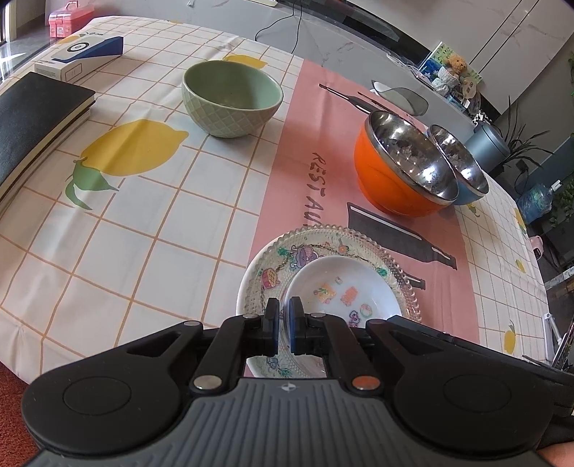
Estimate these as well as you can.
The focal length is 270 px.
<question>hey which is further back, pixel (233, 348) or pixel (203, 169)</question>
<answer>pixel (203, 169)</answer>
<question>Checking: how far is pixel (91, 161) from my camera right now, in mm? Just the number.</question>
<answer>182</answer>
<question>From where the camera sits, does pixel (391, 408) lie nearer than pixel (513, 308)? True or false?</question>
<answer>true</answer>
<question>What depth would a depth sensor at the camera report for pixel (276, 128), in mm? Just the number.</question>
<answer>287</answer>
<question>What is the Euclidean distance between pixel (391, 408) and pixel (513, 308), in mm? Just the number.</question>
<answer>456</answer>
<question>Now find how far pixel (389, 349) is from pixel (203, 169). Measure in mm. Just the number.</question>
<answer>201</answer>
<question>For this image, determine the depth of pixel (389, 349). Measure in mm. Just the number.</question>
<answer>75</answer>
